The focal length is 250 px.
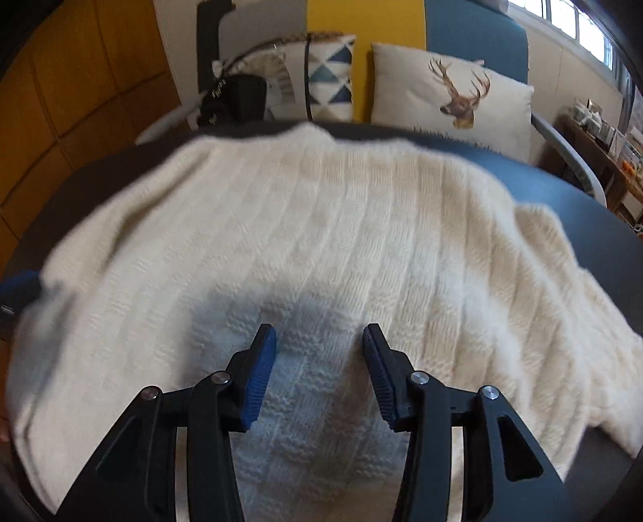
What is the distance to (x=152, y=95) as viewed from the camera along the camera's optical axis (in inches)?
33.90

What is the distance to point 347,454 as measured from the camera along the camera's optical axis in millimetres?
92

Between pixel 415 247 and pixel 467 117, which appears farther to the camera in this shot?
pixel 467 117

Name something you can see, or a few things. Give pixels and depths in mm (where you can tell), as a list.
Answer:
- deer cushion (450,96): 451 mm
- dark round table (583,209)
- triangle-patterned cushion (330,76): 534 mm
- cluttered shelf (603,133)
- cream knitted sweater (322,225): 169 mm

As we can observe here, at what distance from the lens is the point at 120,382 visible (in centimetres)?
11.3

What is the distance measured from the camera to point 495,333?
11.1 centimetres

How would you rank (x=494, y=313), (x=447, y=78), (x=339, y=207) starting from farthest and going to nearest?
1. (x=447, y=78)
2. (x=339, y=207)
3. (x=494, y=313)

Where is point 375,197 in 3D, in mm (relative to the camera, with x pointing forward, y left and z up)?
(177, -45, 54)

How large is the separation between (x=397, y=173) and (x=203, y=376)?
7.76 inches

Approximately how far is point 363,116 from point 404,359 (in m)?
0.758

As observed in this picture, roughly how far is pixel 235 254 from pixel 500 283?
0.596ft

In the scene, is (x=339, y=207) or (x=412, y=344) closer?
(x=412, y=344)

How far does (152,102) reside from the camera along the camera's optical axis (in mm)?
890

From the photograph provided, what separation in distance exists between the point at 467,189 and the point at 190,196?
238 mm

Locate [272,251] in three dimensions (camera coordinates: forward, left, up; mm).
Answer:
(162, 29, 12)

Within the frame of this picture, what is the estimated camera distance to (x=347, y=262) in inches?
5.95

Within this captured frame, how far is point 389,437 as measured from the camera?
9.4cm

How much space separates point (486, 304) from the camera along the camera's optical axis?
0.404 ft
